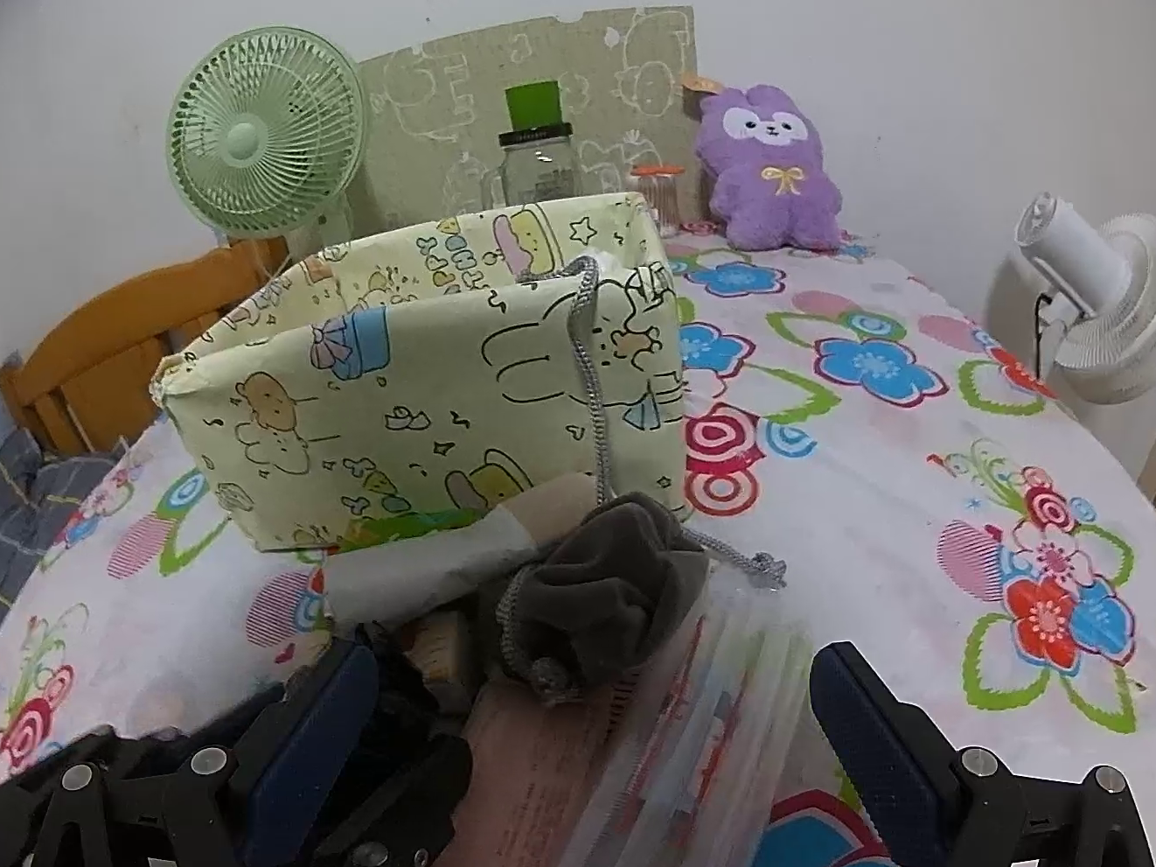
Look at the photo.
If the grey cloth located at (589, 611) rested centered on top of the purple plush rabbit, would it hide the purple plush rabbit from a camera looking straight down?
no
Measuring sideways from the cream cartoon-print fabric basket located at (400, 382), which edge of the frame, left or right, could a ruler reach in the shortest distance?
left
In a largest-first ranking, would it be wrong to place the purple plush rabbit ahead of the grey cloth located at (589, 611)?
no
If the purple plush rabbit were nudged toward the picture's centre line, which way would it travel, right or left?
left
